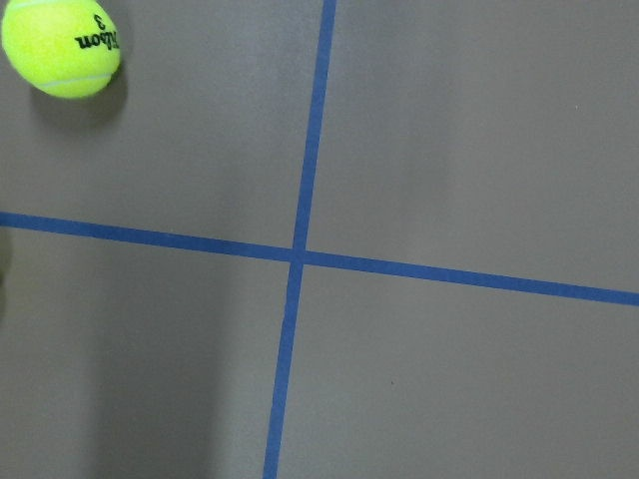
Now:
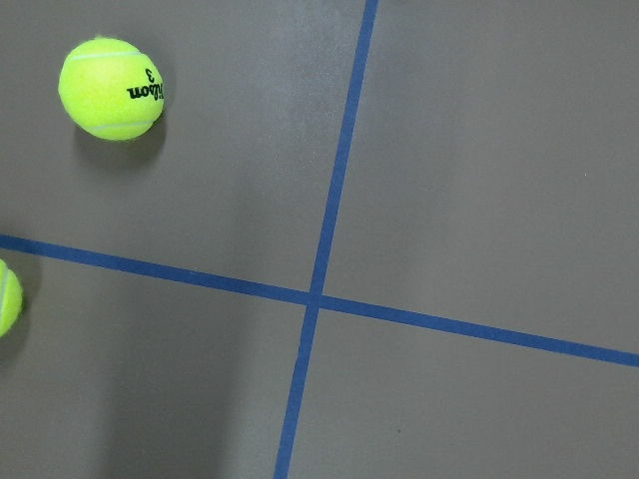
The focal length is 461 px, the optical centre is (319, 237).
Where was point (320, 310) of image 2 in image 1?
[305, 266]
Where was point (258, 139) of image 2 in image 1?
[227, 88]
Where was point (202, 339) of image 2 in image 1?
[184, 303]
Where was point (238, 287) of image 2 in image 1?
[217, 248]
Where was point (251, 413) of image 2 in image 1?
[240, 374]
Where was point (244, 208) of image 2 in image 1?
[217, 163]
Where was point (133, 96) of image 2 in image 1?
[83, 46]
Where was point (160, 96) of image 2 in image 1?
[114, 45]
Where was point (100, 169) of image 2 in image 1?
[60, 131]
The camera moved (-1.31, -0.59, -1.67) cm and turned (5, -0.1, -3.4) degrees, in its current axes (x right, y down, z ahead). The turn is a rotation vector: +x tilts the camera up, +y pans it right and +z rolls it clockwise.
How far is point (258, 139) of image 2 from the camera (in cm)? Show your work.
Match in image 1: (227, 88)
Lens distortion: small
Without the rotation = (227, 88) rotated by (-5, 0.1, 3.4) degrees = (238, 126)
Disparity in x = 238 - 258 = -20 px
Pixels from centre = 238 - 319 = -81 px
Depth = (focal length * move right - pixels from centre * move ahead) / disparity = (461 * (-1.31) - (-81) * (-1.67)) / (-20) = (-603.91 - 135.27) / (-20) = -739.18 / (-20) = 37.0 cm
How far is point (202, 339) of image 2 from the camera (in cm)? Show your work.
Match in image 1: (184, 303)
Lens distortion: small
Without the rotation = (184, 303) rotated by (-5, 0.1, 3.4) degrees = (178, 336)
Disparity in x = 178 - 202 = -24 px
Pixels from centre = 178 - 319 = -141 px
Depth = (focal length * move right - pixels from centre * move ahead) / disparity = (461 * (-1.31) - (-141) * (-1.67)) / (-24) = (-603.91 - 235.47) / (-24) = -839.38 / (-24) = 35.0 cm
